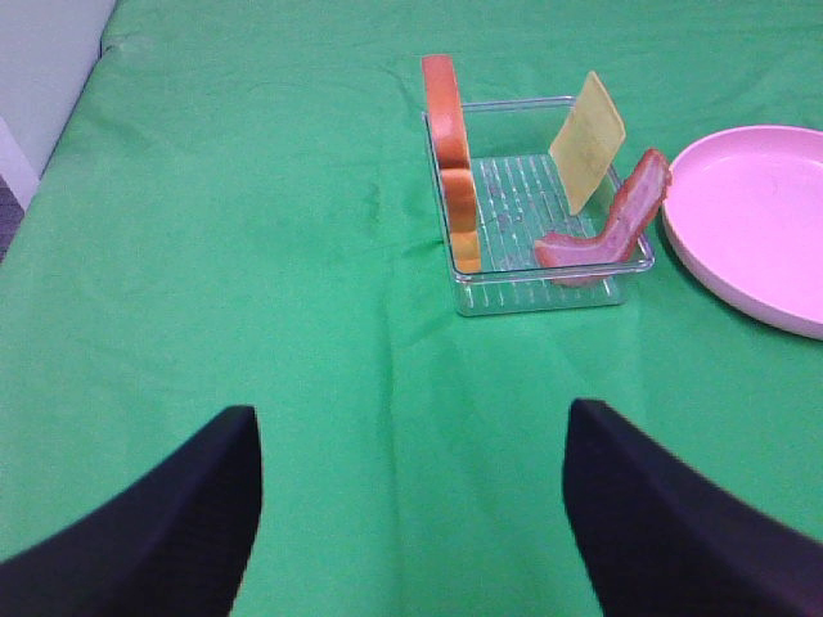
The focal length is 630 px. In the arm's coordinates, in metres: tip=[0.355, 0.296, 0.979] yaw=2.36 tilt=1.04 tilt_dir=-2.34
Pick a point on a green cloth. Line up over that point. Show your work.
Green cloth: pixel (226, 244)
Going straight down, the gripper lands: below the image
Error right in the image ≈ -0.139 m
Error up in the image ≈ 0.281 m
Image right, in the arm's axes = (cos(yaw), sin(yaw)) = (cos(2.36), sin(2.36)) = (-0.710, 0.704)
Image up, in the arm's axes = (-sin(yaw), cos(yaw)) = (-0.704, -0.710)
Move = error right × image right + error up × image up = -0.139 × (-0.710, 0.704) + 0.281 × (-0.704, -0.710) = (-0.099, -0.297) m
Target = tip + move = (0.355, 0.296) + (-0.099, -0.297) = (0.256, -0.001) m
Length of the move = √((-0.099)² + (-0.297)²) = 0.313 m
Lined up already (within 0.02 m)? 0.313 ≥ 0.02, so no
